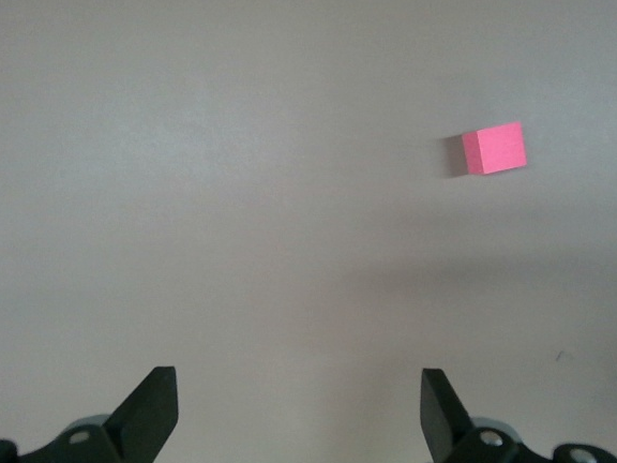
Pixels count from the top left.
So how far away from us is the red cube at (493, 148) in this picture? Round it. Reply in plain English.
The depth of the red cube at (493, 148) is 54 cm.
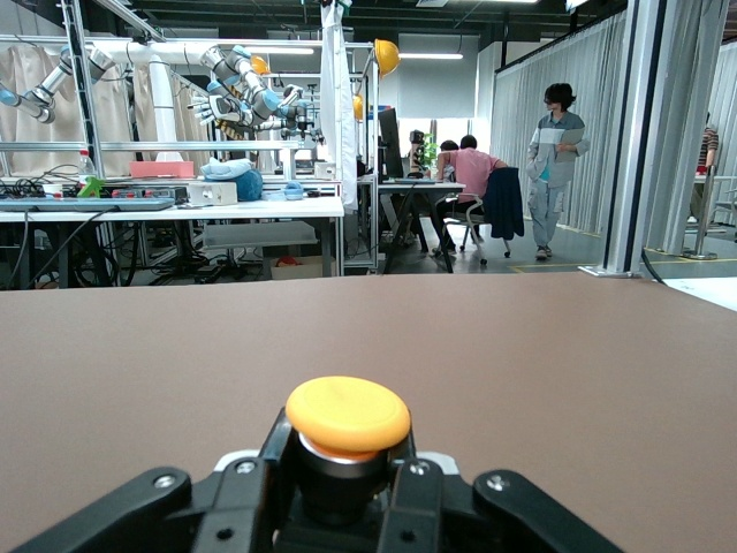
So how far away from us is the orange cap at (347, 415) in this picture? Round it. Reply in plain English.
The depth of the orange cap at (347, 415) is 12 cm.
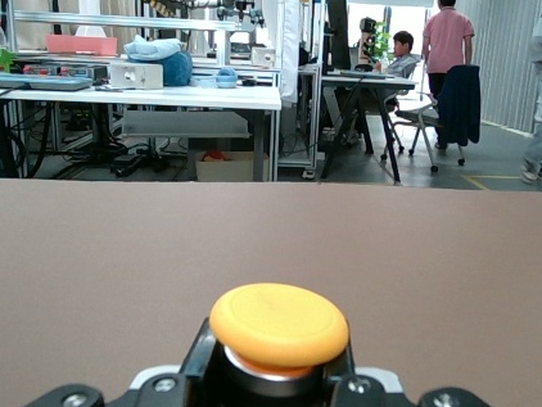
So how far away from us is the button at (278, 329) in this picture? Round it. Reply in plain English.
The depth of the button at (278, 329) is 13 cm.
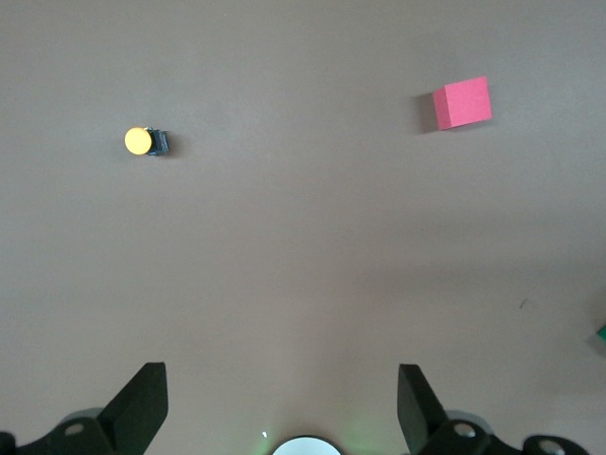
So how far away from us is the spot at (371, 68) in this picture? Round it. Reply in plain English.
The depth of the spot at (371, 68) is 61 cm.
